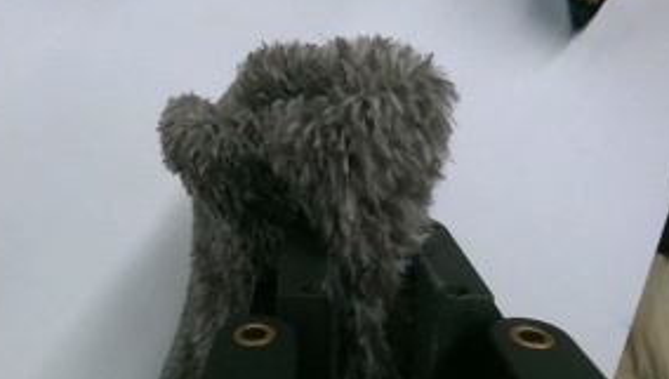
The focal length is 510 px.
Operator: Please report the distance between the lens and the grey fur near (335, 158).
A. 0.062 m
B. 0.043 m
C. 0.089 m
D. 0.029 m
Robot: C. 0.089 m
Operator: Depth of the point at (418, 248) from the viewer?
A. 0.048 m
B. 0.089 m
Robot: B. 0.089 m
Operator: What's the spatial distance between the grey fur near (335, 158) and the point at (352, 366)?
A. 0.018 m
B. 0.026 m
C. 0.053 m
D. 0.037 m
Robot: D. 0.037 m
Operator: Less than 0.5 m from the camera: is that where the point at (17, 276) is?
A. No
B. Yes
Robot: B. Yes
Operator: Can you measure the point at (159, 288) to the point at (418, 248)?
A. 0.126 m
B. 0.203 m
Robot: B. 0.203 m
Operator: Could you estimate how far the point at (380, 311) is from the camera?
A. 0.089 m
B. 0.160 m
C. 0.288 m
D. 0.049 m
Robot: A. 0.089 m
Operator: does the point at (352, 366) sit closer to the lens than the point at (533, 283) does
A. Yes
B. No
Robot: A. Yes
